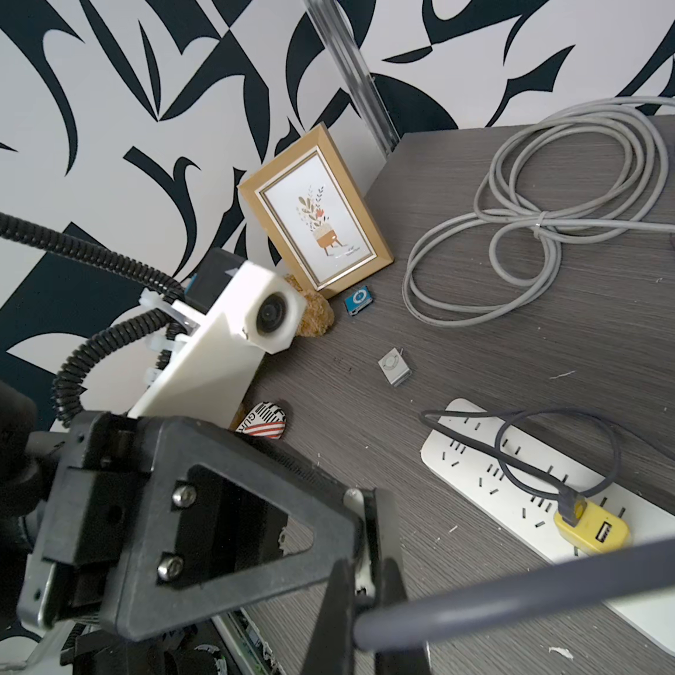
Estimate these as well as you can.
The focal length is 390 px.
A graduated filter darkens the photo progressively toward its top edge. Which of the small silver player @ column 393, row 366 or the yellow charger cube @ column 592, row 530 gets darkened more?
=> the small silver player
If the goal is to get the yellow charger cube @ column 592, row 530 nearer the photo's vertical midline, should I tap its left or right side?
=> right
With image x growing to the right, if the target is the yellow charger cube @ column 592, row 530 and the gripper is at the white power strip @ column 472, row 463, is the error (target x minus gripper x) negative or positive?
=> positive
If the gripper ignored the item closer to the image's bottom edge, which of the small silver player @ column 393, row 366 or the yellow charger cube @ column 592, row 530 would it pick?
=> the small silver player
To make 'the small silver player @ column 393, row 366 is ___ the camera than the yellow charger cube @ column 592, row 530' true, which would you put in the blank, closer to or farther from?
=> farther from
